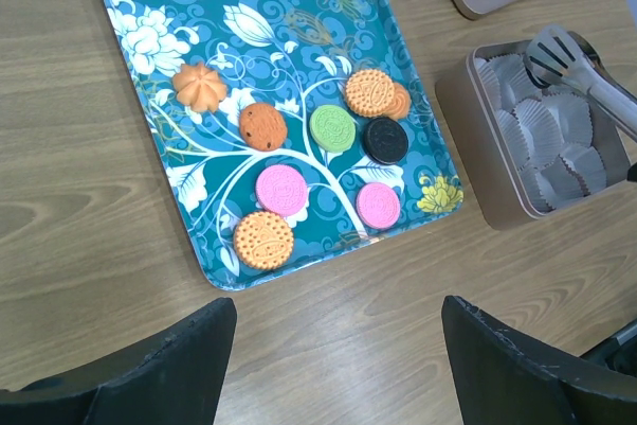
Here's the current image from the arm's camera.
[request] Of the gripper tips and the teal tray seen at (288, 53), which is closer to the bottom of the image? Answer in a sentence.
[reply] The gripper tips are closer to the bottom edge than the teal tray seen at (288, 53).
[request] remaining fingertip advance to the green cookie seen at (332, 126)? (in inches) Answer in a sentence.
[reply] Counting only the direction the gripper points, the green cookie seen at (332, 126) is ahead of the jaw tips by 10 in.
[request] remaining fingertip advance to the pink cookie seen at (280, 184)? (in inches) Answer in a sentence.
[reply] Counting only the direction the gripper points, the pink cookie seen at (280, 184) is ahead of the jaw tips by 7 in.
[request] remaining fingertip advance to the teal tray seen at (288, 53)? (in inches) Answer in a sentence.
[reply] Counting only the direction the gripper points, the teal tray seen at (288, 53) is ahead of the jaw tips by 12 in.
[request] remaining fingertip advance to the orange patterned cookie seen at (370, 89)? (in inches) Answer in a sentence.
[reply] Counting only the direction the gripper points, the orange patterned cookie seen at (370, 89) is ahead of the jaw tips by 11 in.
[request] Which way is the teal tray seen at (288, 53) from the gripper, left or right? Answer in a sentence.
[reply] The lateral correction needed for the teal tray seen at (288, 53) is to the left.
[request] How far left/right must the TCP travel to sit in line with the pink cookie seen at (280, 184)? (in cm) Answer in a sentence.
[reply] Centering the tool tip on the pink cookie seen at (280, 184) calls for a sideways translation of 5 cm left.
